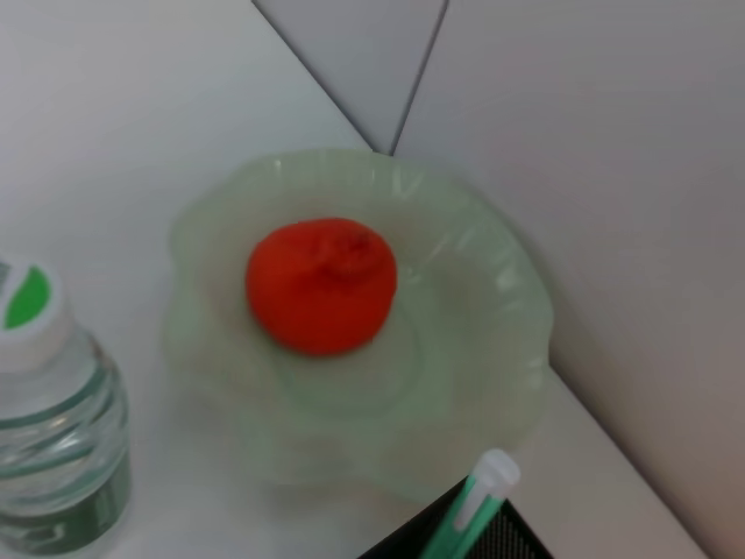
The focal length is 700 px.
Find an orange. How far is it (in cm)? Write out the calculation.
Location: (323, 283)
Endpoints: (246, 293), (397, 281)
Span in the image = sqrt((397 - 246)**2 + (293 - 281)**2) = 151 px
Real span ~ 8.5 cm
Depth = focal length * real span / span in the image = 700 * 8.5 / 151 = 39.4 cm
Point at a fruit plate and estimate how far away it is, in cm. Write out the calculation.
Location: (489, 351)
Endpoints: (173, 297), (548, 347)
Span in the image = sqrt((548 - 173)**2 + (347 - 297)**2) = 378 px
Real span ~ 20.9 cm
Depth = focal length * real span / span in the image = 700 * 20.9 / 378 = 38.7 cm
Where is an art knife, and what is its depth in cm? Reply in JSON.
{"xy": [477, 502], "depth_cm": 26.4}
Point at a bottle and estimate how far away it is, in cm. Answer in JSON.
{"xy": [47, 397], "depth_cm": 21.7}
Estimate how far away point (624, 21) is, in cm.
33.6
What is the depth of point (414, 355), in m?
0.424
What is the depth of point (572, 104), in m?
0.378
